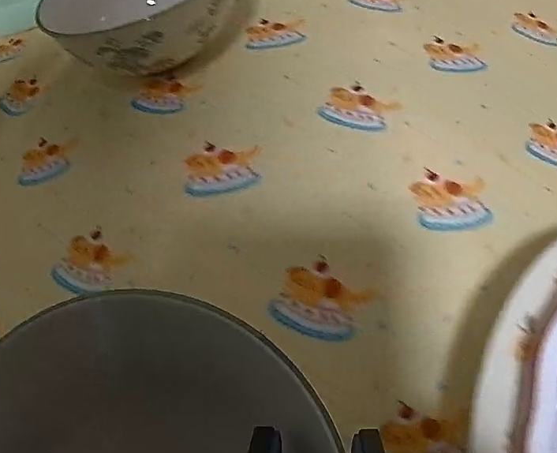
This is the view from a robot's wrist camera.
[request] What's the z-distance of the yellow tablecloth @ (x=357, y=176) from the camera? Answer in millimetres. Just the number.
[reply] 240
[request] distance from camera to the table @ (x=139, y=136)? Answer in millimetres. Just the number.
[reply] 271
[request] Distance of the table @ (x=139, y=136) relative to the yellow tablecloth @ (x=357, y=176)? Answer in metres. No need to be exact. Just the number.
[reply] 0.13
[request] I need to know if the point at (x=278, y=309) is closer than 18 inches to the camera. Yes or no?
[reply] Yes.
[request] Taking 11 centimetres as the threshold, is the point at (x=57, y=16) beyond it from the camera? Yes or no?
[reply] Yes.
